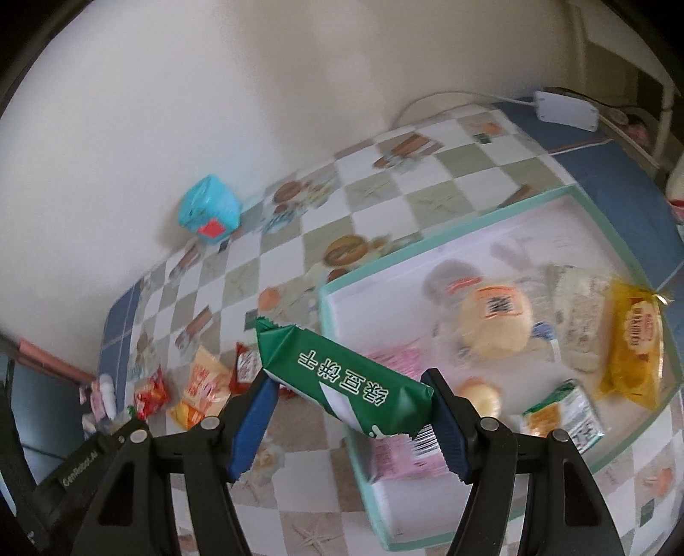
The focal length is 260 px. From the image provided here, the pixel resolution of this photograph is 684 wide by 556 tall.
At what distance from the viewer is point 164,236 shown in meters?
0.442

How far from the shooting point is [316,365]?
0.099m

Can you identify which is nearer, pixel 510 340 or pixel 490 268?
pixel 510 340

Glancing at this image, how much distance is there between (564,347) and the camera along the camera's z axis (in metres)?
0.156

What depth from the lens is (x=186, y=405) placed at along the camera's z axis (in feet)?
0.769

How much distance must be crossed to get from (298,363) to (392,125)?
409 mm

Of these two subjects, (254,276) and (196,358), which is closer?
(196,358)

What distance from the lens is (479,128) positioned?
0.289 metres

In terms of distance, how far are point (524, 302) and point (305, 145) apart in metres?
0.378

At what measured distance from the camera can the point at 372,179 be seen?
0.320 meters

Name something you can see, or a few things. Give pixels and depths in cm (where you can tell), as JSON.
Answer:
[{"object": "small green-and-orange packet", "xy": [564, 417]}, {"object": "green biscuit packet", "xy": [342, 381], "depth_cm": 9.5}, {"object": "yellow packet", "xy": [633, 347]}, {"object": "shallow teal-rimmed box", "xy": [505, 214], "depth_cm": 20.3}, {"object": "round bun", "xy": [496, 321], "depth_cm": 14.9}, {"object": "white adapter", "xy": [567, 109]}]

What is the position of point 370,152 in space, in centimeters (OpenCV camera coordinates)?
(3.5, -21.9, 34.3)

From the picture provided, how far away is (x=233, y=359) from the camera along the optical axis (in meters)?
0.283

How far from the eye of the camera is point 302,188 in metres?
0.370

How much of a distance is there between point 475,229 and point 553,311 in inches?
4.03

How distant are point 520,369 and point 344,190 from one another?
0.966 ft

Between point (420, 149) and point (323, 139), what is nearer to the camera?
point (420, 149)

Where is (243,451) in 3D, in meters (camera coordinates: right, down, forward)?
(-0.032, 0.045, 0.066)
